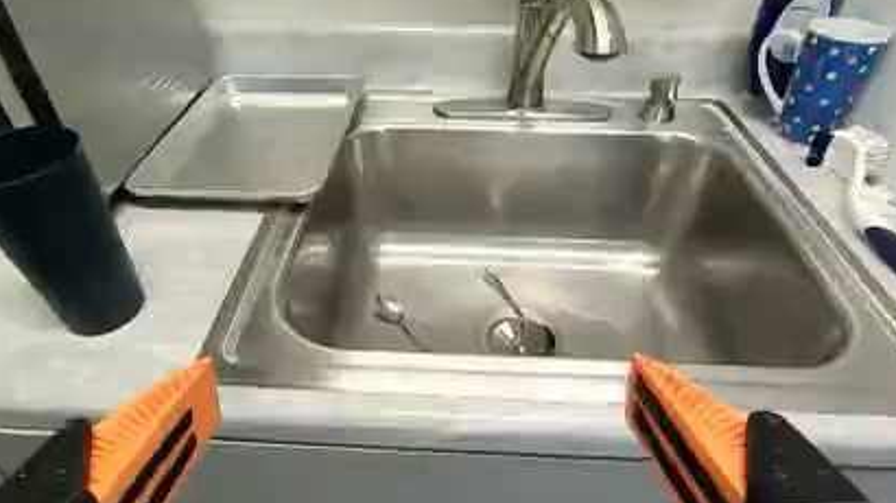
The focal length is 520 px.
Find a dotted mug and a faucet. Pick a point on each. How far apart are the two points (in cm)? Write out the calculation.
Dotted mug: pixel (838, 53), depth ≈ 62.8 cm
Faucet: pixel (525, 88), depth ≈ 74.2 cm
Offset in the image plane ≈ 35.8 cm
Depth offset = 74.2 - 62.8 = 11.4 cm
Distance = √(offset in the image plane² + depth offset²) = √(35.8² + 11.4²) = 37.6 cm
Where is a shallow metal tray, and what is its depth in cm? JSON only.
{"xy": [258, 141], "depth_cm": 73.2}
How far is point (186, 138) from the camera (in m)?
0.717
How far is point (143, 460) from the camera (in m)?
0.135
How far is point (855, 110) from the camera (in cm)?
68.1
